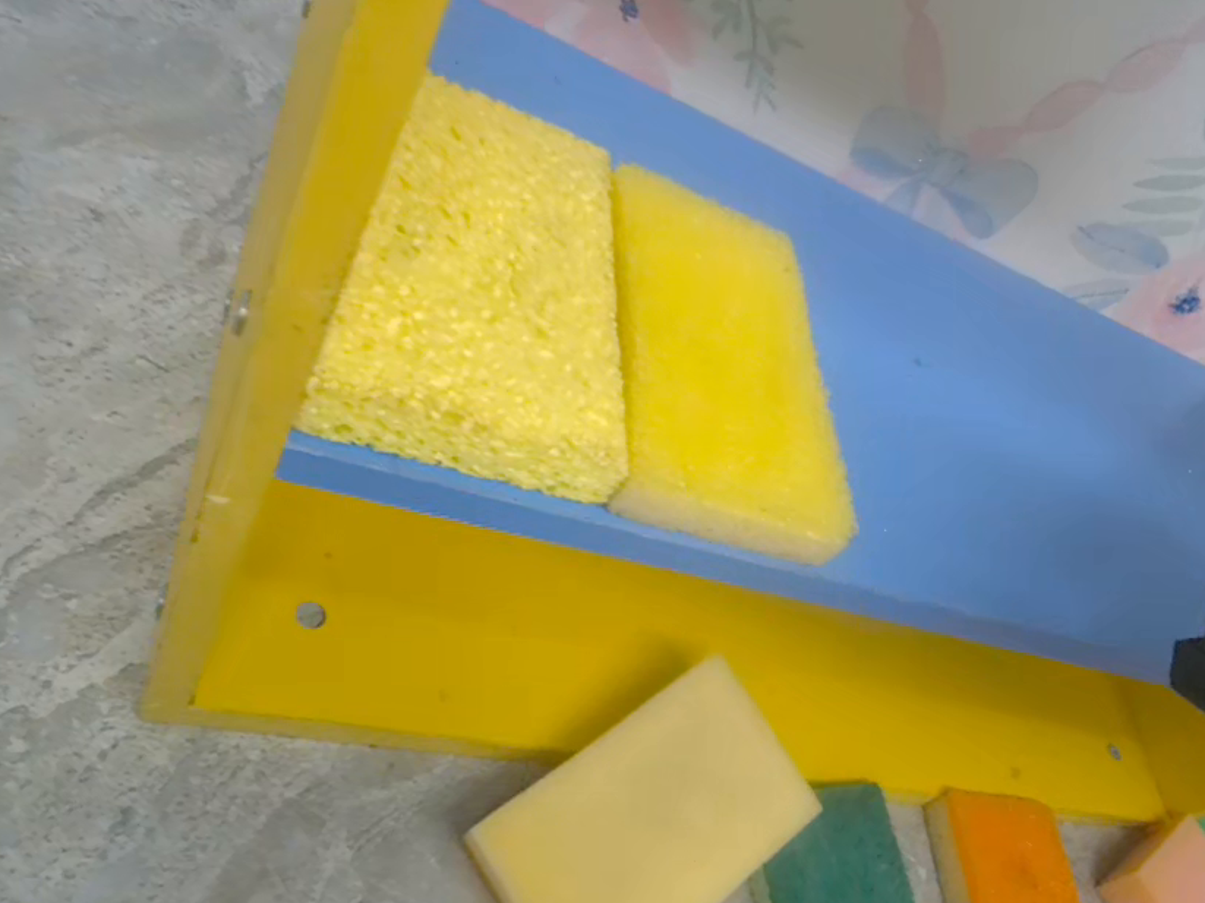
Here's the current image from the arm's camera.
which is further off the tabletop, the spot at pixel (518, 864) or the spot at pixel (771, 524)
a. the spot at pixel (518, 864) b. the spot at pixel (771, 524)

b

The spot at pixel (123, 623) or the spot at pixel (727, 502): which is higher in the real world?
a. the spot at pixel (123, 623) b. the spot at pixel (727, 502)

b

